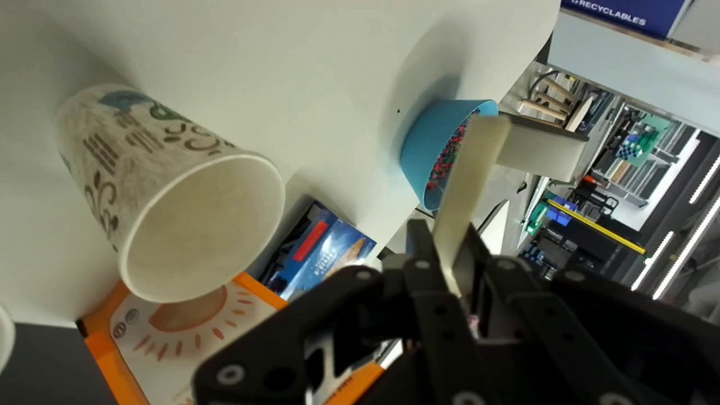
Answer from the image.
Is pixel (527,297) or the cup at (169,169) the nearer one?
Pixel (527,297).
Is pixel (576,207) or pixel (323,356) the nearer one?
Pixel (323,356).
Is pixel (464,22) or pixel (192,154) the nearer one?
Pixel (192,154).
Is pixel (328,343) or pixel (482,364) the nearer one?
Pixel (482,364).
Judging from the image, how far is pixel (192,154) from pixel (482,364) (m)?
Roughly 0.154 m.
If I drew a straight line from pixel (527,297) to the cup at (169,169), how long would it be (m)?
Roughly 0.149 m.
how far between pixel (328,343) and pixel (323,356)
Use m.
Roughly 0.003 m.
